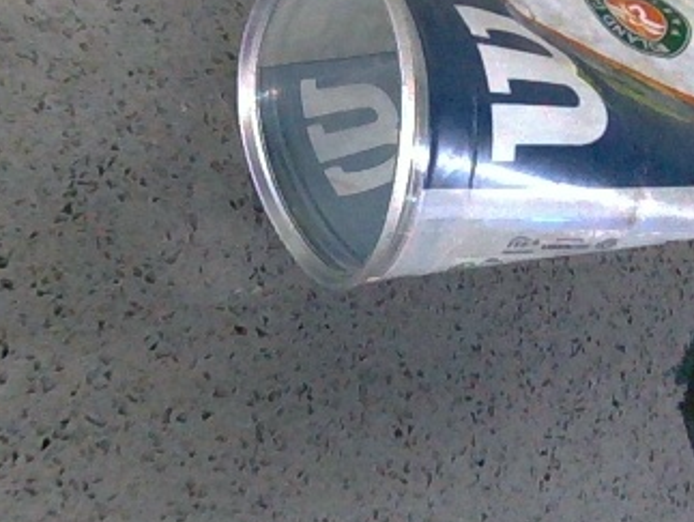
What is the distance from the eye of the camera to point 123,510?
0.190 metres

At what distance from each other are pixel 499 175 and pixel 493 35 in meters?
0.031

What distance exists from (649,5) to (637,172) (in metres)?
0.070

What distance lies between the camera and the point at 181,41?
21.1 cm

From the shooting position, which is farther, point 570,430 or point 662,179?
point 570,430

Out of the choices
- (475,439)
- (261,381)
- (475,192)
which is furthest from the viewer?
(475,439)

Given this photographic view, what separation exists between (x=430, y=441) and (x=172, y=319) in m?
0.079

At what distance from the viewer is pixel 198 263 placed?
20.6 cm

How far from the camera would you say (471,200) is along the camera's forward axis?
0.165 m

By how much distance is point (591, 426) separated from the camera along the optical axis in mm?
270

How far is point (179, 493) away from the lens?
0.197m

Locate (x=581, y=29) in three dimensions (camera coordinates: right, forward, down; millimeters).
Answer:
(56, 209, -56)

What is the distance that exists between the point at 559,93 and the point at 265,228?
7.9cm

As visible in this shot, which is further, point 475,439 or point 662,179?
point 475,439

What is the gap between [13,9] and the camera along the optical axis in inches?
7.43

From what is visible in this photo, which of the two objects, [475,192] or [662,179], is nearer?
[475,192]

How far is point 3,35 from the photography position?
18.7 cm

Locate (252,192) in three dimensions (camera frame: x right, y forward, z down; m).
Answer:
(-0.024, 0.216, -0.017)

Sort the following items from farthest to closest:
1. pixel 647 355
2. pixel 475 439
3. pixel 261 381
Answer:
pixel 647 355 → pixel 475 439 → pixel 261 381

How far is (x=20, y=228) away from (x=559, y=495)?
0.169 m

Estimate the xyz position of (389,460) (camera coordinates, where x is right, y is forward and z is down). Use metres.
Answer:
(0.010, 0.229, 0.051)

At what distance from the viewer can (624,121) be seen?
186 mm

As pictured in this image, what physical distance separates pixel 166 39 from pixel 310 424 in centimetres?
10.2
